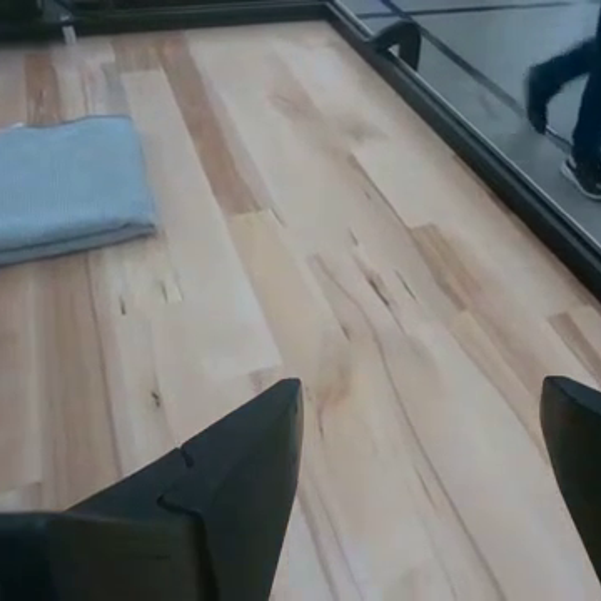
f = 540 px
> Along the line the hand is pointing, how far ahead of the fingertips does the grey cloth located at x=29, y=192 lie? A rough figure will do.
12in
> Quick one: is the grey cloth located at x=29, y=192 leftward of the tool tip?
yes
